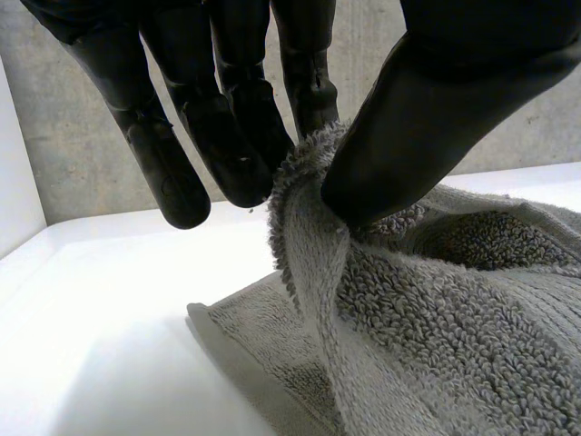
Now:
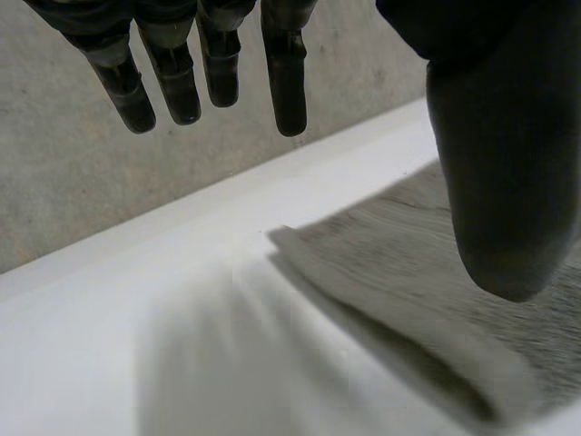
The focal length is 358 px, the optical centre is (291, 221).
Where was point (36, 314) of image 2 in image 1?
[105, 258]
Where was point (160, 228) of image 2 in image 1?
[218, 220]
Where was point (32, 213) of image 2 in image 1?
[119, 176]
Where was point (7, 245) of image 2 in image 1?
[92, 196]
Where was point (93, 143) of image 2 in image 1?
[186, 132]
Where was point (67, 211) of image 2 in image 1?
[146, 182]
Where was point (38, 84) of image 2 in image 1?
[160, 75]
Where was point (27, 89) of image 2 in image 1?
[151, 76]
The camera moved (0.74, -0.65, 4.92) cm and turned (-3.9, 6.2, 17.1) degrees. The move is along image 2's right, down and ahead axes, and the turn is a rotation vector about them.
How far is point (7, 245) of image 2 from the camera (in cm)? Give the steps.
Same point in image 1: (92, 196)
Lens distortion: small
Without the rotation = (92, 196) rotated by (3.9, -6.2, -17.1) degrees = (36, 239)
Disparity in x = 36 - 7 = 29 px
Pixels from centre = 36 - 291 = -255 px
Depth = (focal length · move right - pixels from centre · move ahead) / disparity = (358 · 0.74 - (-255) · 4.92) / 29 = (264.92 - (-1254.6)) / 29 = 1519.52 / 29 = 52.4 cm
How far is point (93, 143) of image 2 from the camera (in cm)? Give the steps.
Same point in image 1: (186, 132)
Lens distortion: small
Without the rotation = (186, 132) rotated by (3.9, -6.2, -17.1) degrees = (114, 145)
Disparity in x = 114 - 93 = 21 px
Pixels from centre = 114 - 291 = -177 px
Depth = (focal length · move right - pixels from centre · move ahead) / disparity = (358 · 0.74 - (-177) · 4.92) / 21 = (264.92 - (-870.84)) / 21 = 1135.76 / 21 = 54.1 cm
